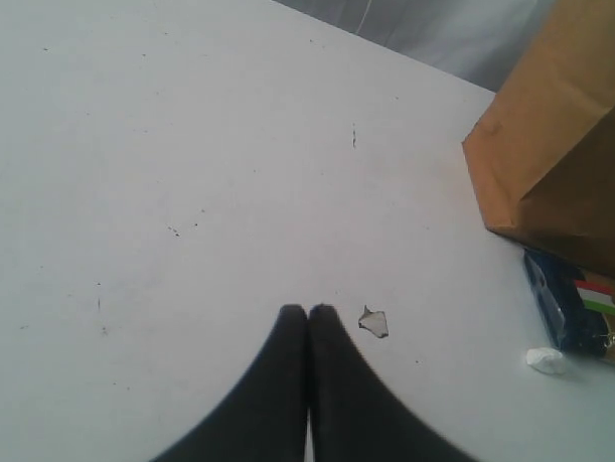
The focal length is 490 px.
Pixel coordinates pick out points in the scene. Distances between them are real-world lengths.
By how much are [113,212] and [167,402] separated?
124 mm

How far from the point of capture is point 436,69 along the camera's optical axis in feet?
2.181

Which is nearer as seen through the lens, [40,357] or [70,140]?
[40,357]

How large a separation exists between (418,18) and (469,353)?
20.75 inches

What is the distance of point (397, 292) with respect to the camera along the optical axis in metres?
0.347

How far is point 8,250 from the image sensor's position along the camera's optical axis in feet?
0.846

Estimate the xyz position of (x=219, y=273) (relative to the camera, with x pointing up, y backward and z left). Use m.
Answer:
(-0.025, -0.299, 0.053)

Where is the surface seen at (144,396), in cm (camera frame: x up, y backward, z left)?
(-7.6, -23.2, 7.5)

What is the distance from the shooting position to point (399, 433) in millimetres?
69

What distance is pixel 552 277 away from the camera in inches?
15.14

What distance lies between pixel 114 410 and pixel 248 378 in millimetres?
166

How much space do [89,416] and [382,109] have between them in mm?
413

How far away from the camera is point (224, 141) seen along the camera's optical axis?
1.288ft

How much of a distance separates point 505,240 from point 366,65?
0.893 ft

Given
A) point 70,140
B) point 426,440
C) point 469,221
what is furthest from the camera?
point 469,221

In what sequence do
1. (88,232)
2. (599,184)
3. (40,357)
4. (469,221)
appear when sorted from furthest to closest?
(469,221)
(599,184)
(88,232)
(40,357)

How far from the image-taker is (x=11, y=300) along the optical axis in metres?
0.240

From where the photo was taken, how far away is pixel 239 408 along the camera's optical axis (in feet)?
0.248

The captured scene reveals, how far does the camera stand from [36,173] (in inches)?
11.81

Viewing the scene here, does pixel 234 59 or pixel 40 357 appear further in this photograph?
pixel 234 59

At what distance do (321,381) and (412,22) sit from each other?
70.8 cm

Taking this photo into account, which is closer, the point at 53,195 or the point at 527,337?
the point at 53,195

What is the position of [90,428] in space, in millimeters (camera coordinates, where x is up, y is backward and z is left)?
(-83, -214, 92)
